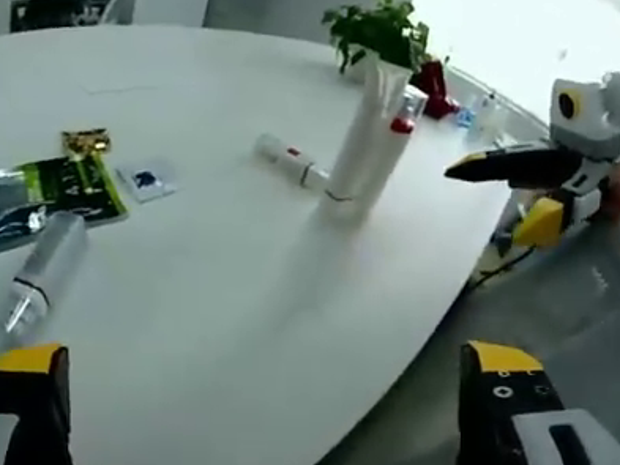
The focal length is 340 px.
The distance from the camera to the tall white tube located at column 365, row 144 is 0.33 meters.
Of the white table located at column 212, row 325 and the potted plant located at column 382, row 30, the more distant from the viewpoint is the potted plant.
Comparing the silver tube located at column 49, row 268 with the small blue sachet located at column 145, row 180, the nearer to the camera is the silver tube.
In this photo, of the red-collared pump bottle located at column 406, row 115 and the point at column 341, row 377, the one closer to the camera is the point at column 341, row 377.
